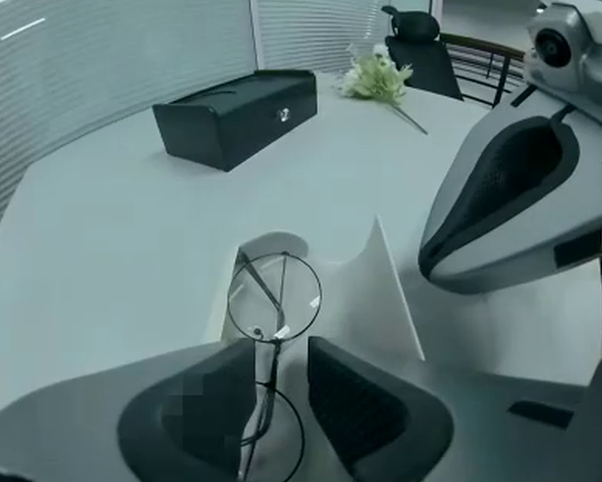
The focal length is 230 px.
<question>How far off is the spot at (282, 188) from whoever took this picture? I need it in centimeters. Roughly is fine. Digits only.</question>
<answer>26</answer>
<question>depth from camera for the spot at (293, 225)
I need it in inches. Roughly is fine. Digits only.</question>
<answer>8</answer>
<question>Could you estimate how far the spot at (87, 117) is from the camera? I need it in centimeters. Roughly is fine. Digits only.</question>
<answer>49</answer>
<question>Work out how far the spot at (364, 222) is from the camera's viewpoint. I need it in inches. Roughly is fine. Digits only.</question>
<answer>9</answer>
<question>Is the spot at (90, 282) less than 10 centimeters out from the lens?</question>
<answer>No</answer>
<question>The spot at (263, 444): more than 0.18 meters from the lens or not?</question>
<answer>No</answer>
